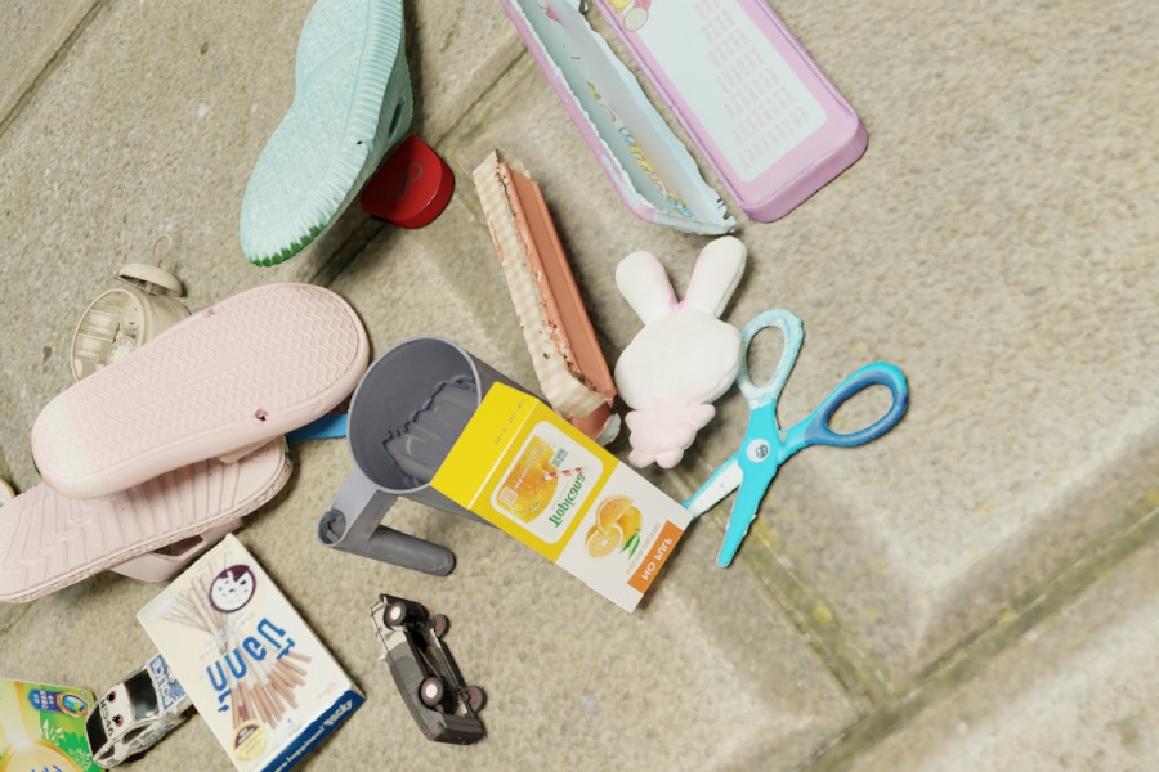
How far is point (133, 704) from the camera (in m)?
0.750
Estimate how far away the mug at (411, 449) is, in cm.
63.4
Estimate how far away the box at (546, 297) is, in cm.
64.2
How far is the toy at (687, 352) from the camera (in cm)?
60.8
